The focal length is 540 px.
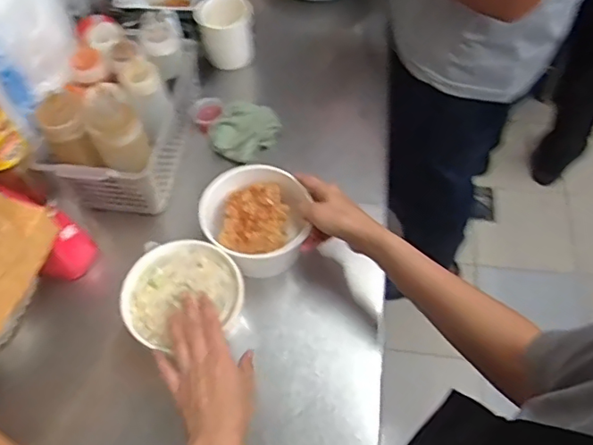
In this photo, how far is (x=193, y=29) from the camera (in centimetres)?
86.4

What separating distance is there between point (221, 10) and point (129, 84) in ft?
0.78

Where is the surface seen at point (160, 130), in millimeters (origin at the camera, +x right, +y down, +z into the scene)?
(-187, -126, 734)

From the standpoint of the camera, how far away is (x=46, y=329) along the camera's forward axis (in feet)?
2.35

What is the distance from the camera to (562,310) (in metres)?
1.65

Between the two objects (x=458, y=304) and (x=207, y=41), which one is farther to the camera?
(x=207, y=41)

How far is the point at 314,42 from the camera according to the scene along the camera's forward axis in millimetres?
1084

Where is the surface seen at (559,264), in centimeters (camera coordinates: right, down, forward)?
(84.3, 13.3, 174.6)

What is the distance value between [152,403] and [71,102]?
0.37 meters

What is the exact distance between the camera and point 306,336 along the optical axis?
664 millimetres

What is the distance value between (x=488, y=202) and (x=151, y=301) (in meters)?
1.47

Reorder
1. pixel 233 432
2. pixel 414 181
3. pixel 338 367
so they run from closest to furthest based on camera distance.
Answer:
pixel 233 432 → pixel 338 367 → pixel 414 181

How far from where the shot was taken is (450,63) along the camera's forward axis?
2.804 ft

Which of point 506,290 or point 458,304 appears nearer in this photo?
point 458,304

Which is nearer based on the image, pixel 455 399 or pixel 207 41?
pixel 455 399

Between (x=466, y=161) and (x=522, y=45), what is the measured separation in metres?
0.38

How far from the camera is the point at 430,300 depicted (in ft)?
1.86

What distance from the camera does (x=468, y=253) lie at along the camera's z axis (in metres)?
1.76

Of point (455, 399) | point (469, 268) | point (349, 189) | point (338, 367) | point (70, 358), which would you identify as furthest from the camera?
point (469, 268)

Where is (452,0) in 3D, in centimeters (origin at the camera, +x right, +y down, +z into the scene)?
(21.8, -31.0, 75.7)

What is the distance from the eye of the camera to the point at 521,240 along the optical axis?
1.77 metres

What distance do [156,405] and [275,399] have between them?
0.14m

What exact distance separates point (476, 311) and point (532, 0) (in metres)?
0.38
